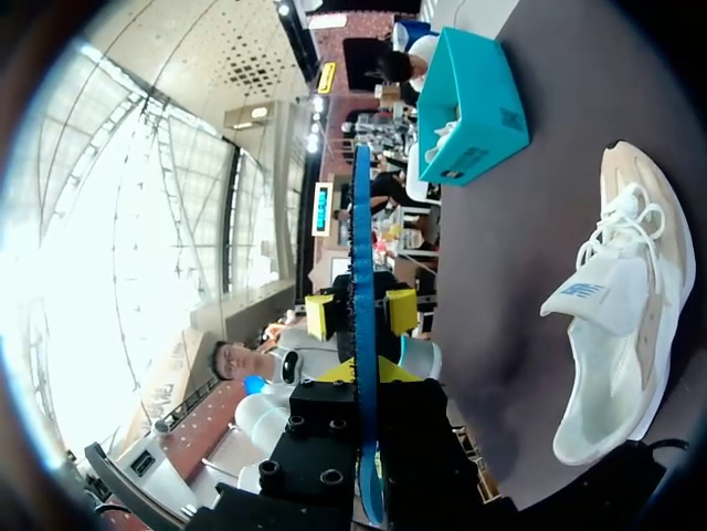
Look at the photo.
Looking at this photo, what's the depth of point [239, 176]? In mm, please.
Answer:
5186 mm.
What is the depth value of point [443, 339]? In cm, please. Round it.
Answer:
77 cm.
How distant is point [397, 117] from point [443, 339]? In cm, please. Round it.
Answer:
368 cm.
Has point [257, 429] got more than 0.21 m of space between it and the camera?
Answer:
Yes.
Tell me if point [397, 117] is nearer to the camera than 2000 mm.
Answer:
No.
